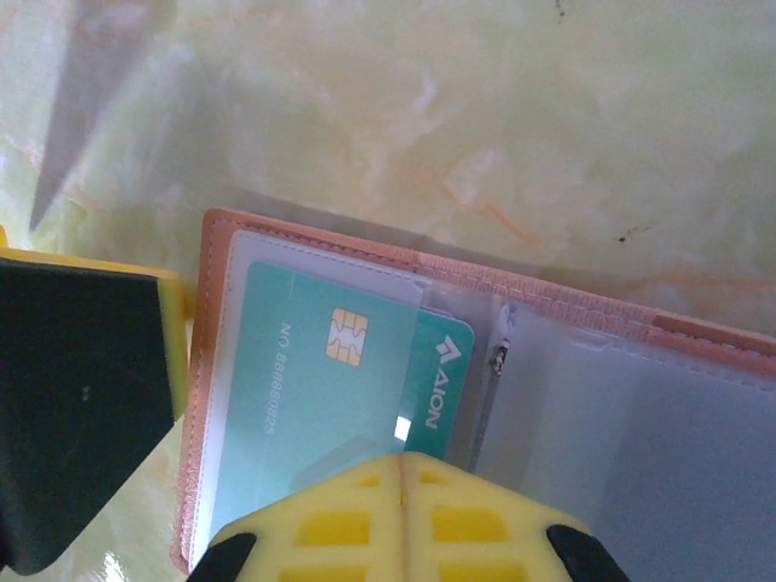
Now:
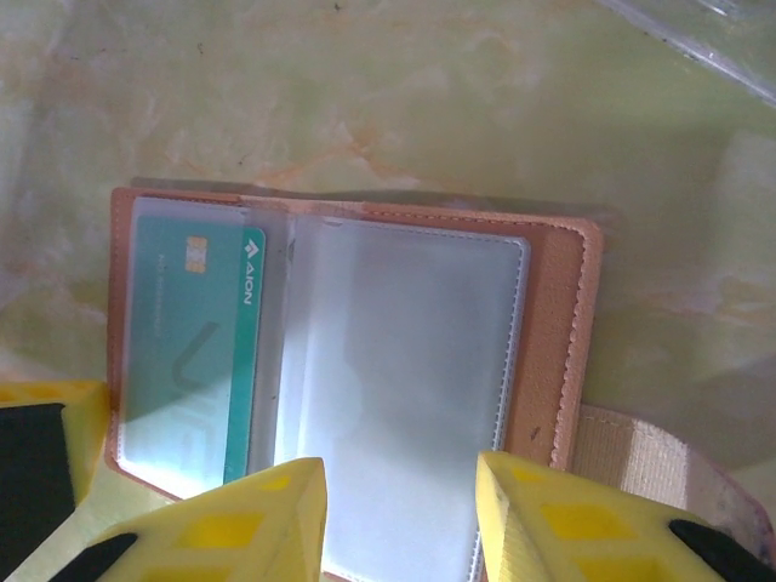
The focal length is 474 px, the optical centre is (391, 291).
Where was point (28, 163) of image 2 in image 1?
[177, 142]
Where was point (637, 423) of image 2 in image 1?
out of view
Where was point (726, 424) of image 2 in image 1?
out of view
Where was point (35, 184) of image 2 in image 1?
[186, 177]
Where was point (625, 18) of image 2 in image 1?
out of view
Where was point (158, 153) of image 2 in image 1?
[429, 179]
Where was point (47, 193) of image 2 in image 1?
[205, 195]
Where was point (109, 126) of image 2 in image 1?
[333, 113]
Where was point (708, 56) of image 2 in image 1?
out of view
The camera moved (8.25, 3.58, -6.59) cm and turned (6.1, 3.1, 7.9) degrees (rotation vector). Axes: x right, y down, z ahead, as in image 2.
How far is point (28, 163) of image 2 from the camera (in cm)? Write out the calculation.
Match in image 1: (177, 142)
Lens distortion: small
Corrected for the turn = (177, 142) rotated by (-6.1, -3.1, -7.9) degrees = (136, 225)
Disparity in x = 136 - 28 = 108 px
Pixels from centre = 136 - 391 = -255 px
Depth = (focal length * move right - pixels from centre * move ahead) / disparity = (474 * 8.25 - (-255) * (-6.59)) / 108 = (3910.5 - 1680.45) / 108 = 2230.05 / 108 = 20.6 cm
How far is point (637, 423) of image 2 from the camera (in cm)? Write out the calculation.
Match in image 1: out of view, so can't triangulate
Estimated depth: about 10.4 cm
